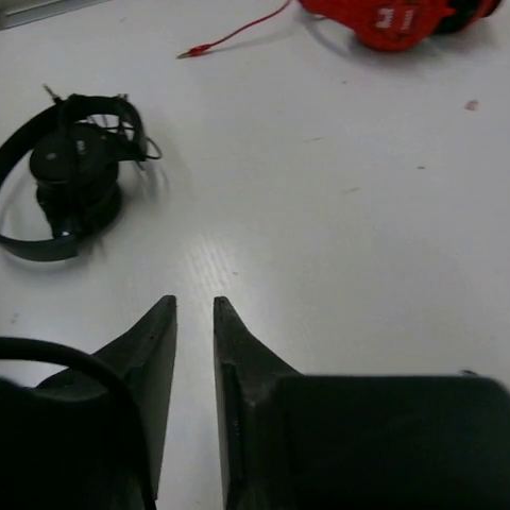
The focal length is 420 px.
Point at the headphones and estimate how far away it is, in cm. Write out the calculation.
Pixel: (77, 154)
Edges: (6, 249), (124, 95)
Span in the image = sqrt((124 - 6)**2 + (249 - 95)**2) = 194 px
Actual span ~ 16.0 cm
Depth = focal length * actual span / span in the image = 420 * 16.0 / 194 = 34.6 cm
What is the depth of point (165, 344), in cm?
10.6
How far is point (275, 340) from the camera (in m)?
0.302
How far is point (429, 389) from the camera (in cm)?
3.3
